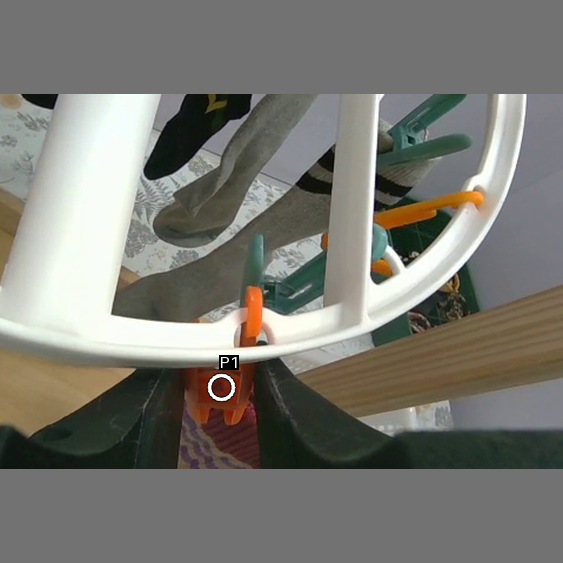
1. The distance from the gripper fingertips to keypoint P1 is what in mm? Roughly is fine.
18 millimeters from the fingertips.
